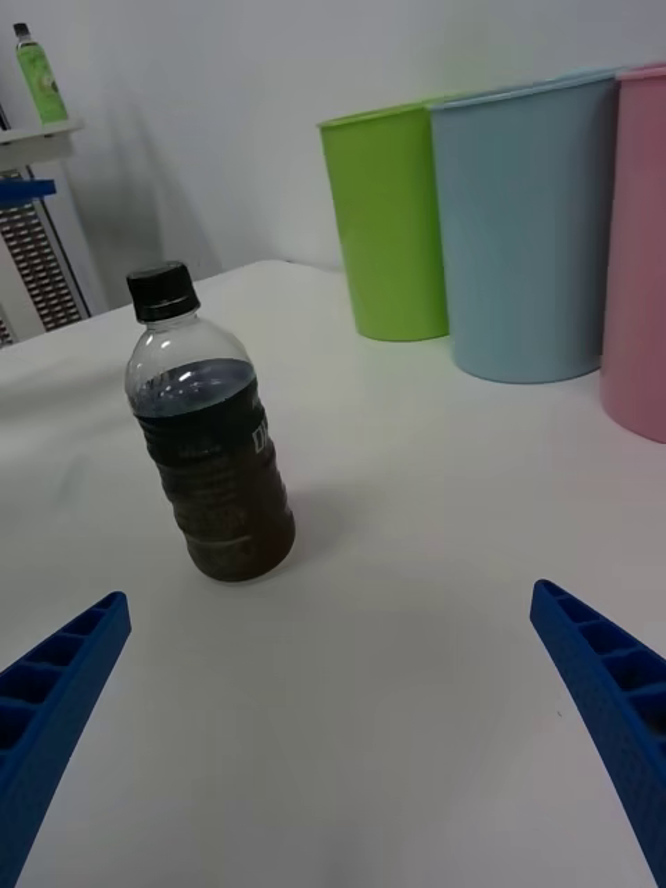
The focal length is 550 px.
Planning a pinch grasp on the black cap at (165, 292): how wide is it? Answer in a sentence. To fit around the black cap at (165, 292), the fingers should spread 0.029 metres.
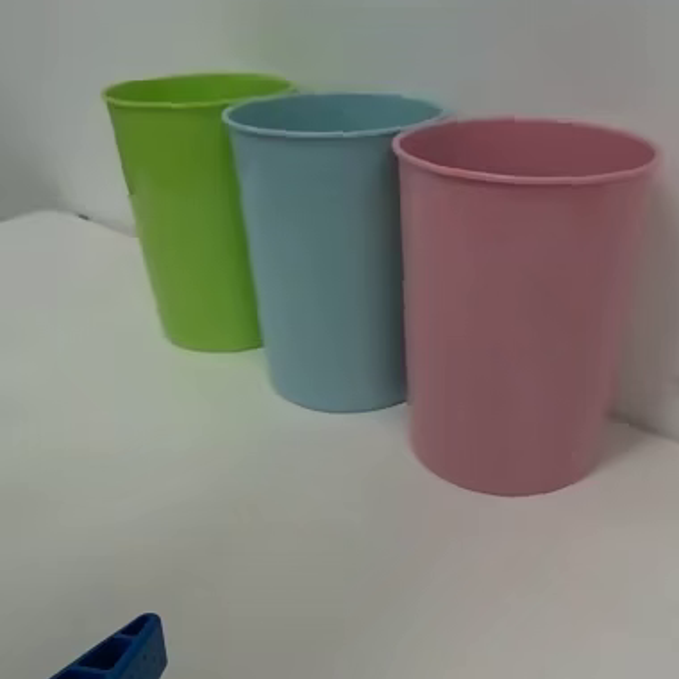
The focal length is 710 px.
Planning a pinch grasp on the pink bin at (519, 267): how wide is it? Answer in a sentence. To fit around the pink bin at (519, 267), the fingers should spread 0.141 metres.
